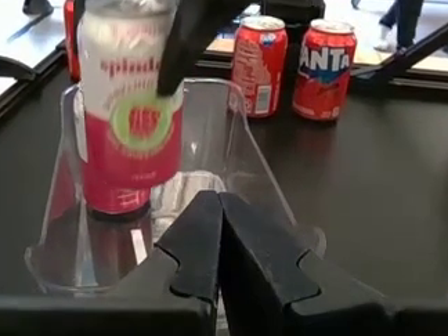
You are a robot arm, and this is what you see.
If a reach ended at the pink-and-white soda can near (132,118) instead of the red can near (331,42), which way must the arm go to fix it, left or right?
Right
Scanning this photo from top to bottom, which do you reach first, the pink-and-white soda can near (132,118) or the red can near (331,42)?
The red can
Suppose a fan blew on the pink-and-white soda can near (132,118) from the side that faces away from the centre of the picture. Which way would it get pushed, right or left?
Right
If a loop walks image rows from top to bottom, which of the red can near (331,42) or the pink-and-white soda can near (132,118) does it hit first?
The red can
